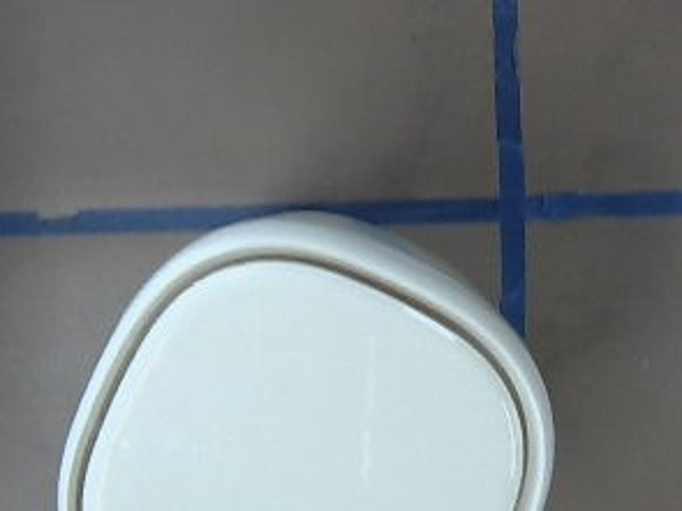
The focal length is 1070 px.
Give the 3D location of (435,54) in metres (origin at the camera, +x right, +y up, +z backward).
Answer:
(0.037, 0.079, -0.416)

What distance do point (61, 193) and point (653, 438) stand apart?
25.7 centimetres

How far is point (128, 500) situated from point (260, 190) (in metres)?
0.159

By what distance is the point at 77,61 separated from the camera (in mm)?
424

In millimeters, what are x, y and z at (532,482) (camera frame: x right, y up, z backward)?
(53, -62, -296)

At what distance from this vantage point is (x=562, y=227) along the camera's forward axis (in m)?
0.421

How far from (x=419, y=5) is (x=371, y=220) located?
0.087m

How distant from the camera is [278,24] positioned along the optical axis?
418 mm

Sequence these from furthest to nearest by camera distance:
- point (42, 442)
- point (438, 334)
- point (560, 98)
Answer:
point (42, 442)
point (560, 98)
point (438, 334)

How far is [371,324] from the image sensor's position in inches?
11.43

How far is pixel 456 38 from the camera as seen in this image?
41.4 centimetres

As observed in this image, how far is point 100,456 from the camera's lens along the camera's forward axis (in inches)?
11.80

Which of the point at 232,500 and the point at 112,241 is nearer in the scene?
the point at 232,500

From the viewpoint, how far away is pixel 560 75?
41.4 cm

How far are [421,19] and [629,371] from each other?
162 millimetres

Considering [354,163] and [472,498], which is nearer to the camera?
[472,498]

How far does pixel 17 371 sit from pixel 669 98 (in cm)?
28.3

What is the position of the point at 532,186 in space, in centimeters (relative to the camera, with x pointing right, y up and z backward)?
(7.6, 2.7, -42.0)

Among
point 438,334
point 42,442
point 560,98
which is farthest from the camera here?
point 42,442

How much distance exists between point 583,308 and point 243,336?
18.0cm

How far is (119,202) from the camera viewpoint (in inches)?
16.93

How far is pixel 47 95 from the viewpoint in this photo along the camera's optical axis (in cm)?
42.6

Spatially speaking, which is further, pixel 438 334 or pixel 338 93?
pixel 338 93
